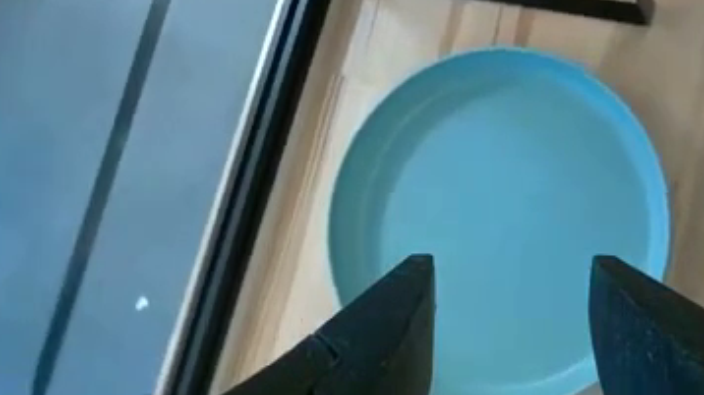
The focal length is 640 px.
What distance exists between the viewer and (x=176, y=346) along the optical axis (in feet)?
1.408

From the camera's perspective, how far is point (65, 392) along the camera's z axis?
1897mm

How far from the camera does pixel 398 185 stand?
36.8 cm

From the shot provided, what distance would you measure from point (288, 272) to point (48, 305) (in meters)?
1.784

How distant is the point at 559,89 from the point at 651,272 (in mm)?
104

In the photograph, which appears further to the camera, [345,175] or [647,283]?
[345,175]

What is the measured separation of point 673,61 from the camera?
0.290 meters

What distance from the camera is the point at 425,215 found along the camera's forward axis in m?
0.356

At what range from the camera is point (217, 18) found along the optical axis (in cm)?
173.8

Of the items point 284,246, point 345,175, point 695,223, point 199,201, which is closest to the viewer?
point 695,223

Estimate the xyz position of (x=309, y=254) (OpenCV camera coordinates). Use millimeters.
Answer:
(-24, 34, 401)

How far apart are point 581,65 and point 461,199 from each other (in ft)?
0.316

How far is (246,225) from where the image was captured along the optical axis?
42.0 cm

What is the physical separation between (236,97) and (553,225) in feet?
4.681

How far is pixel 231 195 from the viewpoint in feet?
1.369

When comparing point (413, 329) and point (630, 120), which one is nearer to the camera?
point (413, 329)

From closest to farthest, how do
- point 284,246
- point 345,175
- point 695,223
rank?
point 695,223 → point 345,175 → point 284,246

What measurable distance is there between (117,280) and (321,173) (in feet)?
5.135

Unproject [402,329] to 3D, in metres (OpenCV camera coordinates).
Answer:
(0.006, 0.016, 0.077)

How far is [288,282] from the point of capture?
0.408 m

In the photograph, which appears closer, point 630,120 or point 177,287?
point 630,120

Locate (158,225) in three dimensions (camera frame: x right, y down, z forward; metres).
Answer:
(-0.491, 0.069, 1.766)

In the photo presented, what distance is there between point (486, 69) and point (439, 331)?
143mm
